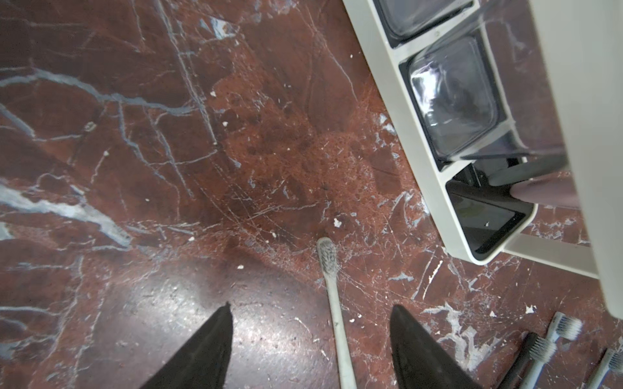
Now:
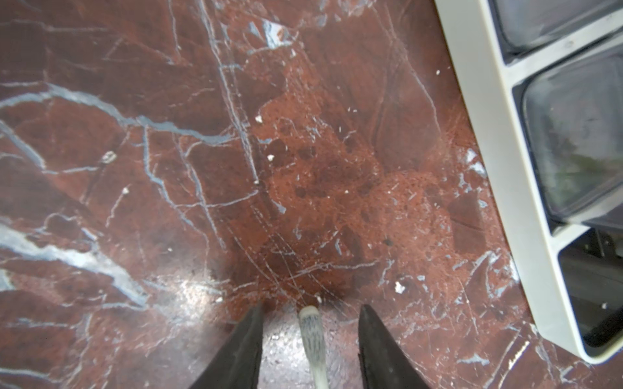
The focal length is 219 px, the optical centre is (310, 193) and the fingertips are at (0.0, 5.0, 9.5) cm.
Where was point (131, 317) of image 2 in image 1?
[117, 257]
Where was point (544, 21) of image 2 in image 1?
[415, 16]
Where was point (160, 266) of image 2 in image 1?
[140, 213]
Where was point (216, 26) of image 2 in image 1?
[173, 22]
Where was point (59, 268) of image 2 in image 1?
[52, 219]
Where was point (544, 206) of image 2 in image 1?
[432, 150]
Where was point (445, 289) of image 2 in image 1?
[373, 222]
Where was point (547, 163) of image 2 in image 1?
[431, 118]
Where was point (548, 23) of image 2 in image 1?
[418, 17]
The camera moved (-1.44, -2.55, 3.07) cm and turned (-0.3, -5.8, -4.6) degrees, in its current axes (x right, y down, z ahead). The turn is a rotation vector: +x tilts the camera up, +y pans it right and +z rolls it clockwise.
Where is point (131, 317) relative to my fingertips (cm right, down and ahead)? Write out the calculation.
Match in image 1: (117, 257)
Lens distortion: small
Corrected for the turn = (117, 257) rotated by (0.3, 5.8, 4.6) degrees = (150, 237)
Shift in y = 237 − 317 = -80 px
Pixels from centre = 237 − 193 = 44 px
Depth = (focal length × move down − pixels from centre × move ahead) / shift = (219 × (-2.55) − 44 × 3.07) / (-80) = (-558.45 − 135.08) / (-80) = -693.53 / (-80) = 8.7 cm
Right of the camera ≈ -7.1 cm
Down from the camera ≈ 4.6 cm
Offset = (right, down, depth) − fingertips = (-7.1, 4.6, 8.7) − (0.0, 5.0, 9.5) = (-7.1, -0.4, -0.8) cm
Between the fingers? no
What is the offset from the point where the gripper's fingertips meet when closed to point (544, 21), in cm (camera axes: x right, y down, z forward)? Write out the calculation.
Match in image 1: (415, 16)
Lens distortion: small
Corrected for the turn = (415, 16) rotated by (0.3, 5.8, 4.6) degrees = (460, 14)
Shift in x = 460 − 544 = -84 px
Pixels from centre = 460 − 310 = 150 px
Depth = (focal length × move right − pixels from centre × move ahead) / shift = (219 × (-1.44) − 150 × 3.07) / (-84) = (-315.36 − 460.5) / (-84) = -775.86 / (-84) = 9.2 cm
Right of the camera ≈ 9.9 cm
Down from the camera ≈ -6.8 cm
Offset = (right, down, depth) − fingertips = (9.9, -6.8, 9.2) − (0.0, 5.0, 9.5) = (9.9, -11.8, -0.3) cm
Between the fingers? no
